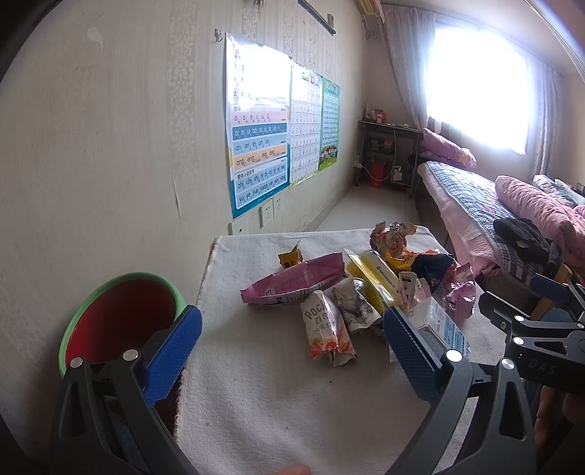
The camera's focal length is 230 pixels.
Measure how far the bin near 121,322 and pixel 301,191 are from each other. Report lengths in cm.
100.1 centimetres
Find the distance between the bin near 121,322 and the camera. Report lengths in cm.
32.2 centimetres
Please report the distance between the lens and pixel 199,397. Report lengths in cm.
19.3 centimetres
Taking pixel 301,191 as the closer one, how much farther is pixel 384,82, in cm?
73.9 centimetres
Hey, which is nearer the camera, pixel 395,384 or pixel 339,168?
pixel 395,384
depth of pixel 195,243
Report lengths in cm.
57.1 centimetres
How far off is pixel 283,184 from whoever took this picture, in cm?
94.8 centimetres
